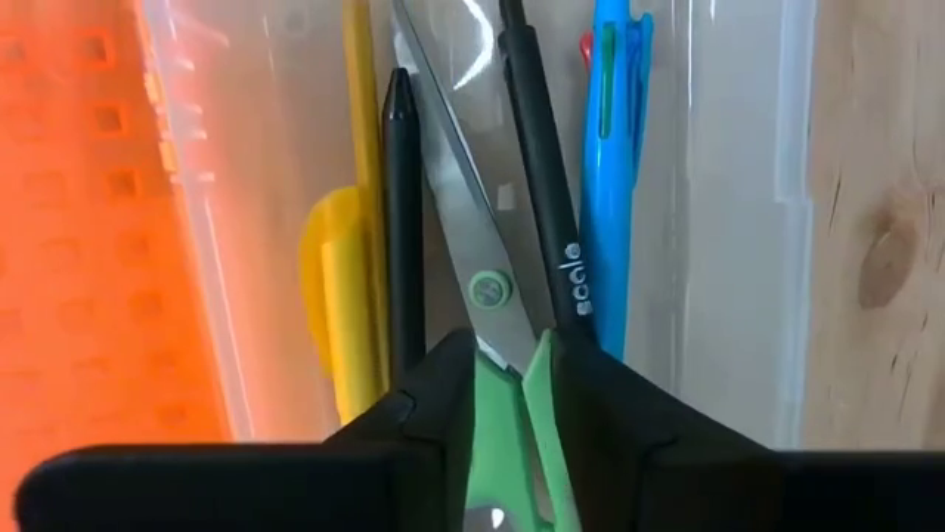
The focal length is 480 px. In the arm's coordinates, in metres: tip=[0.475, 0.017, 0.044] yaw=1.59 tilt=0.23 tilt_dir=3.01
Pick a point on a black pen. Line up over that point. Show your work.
Black pen: pixel (566, 271)
Going straight down, the gripper lands at: (512, 336)
Error right in the image ≈ 0.011 m
Error up in the image ≈ 0.018 m
Image right, in the arm's axes = (cos(yaw), sin(yaw)) = (cos(1.59), sin(1.59)) = (-0.019, 1.000)
Image up, in the arm's axes = (-sin(yaw), cos(yaw)) = (-1.000, -0.019)
Move = error right × image right + error up × image up = 0.011 × (-0.019, 1.000) + 0.018 × (-1.000, -0.019) = (-0.018, 0.011) m
New position = tip + move = (0.475, 0.017) + (-0.018, 0.011) = (0.457, 0.028) m
Distance to move = √((-0.018)² + 0.011²) = 0.021 m
Lined up before the move (within 0.02 m)? 0.021 ≥ 0.02, so no
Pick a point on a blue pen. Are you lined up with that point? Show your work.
Blue pen: pixel (617, 89)
Going straight down, the gripper lands at: (512, 336)
Error right in the image ≈ 0.025 m
Error up in the image ≈ 0.062 m
Image right, in the arm's axes = (cos(yaw), sin(yaw)) = (cos(1.59), sin(1.59)) = (-0.019, 1.000)
Image up, in the arm's axes = (-sin(yaw), cos(yaw)) = (-1.000, -0.019)
Move = error right × image right + error up × image up = 0.025 × (-0.019, 1.000) + 0.062 × (-1.000, -0.019) = (-0.062, 0.024) m
New position = tip + move = (0.475, 0.017) + (-0.062, 0.024) = (0.413, 0.041) m
Distance to move = √((-0.062)² + 0.024²) = 0.066 m
Lined up (within 0.02 m)? 0.066 ≥ 0.02, so no
